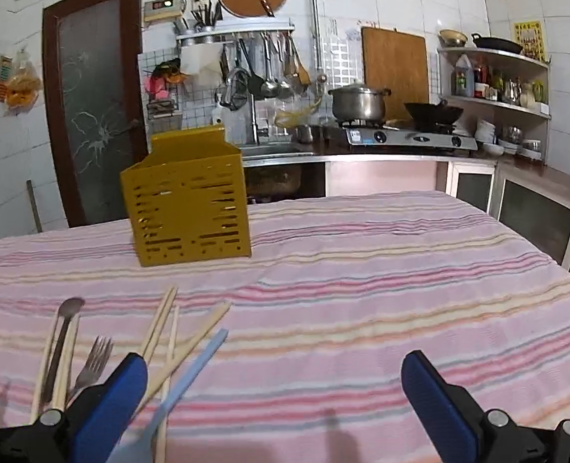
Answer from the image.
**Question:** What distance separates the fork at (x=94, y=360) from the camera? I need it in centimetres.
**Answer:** approximately 21.4 cm

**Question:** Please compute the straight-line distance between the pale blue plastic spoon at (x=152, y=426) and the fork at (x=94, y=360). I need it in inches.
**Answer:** approximately 3.8 in

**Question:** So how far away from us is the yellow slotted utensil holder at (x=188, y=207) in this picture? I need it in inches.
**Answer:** approximately 14.2 in

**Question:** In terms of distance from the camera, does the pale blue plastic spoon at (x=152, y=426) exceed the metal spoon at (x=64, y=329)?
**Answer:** nope

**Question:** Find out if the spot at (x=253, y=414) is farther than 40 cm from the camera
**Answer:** nope

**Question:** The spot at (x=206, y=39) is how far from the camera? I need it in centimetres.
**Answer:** approximately 130.7 cm

